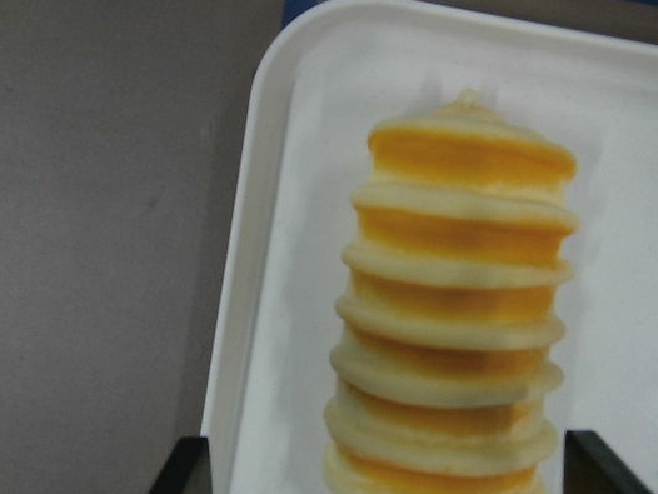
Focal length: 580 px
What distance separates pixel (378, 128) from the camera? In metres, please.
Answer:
Around 0.16 m.
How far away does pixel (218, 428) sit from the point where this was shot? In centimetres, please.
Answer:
Around 19 cm.
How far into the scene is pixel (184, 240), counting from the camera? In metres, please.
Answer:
Around 0.19 m.
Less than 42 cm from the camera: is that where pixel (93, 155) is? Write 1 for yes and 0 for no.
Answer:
1
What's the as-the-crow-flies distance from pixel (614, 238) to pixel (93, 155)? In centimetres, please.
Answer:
Around 17 cm.
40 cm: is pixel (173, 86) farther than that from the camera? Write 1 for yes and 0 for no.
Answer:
0
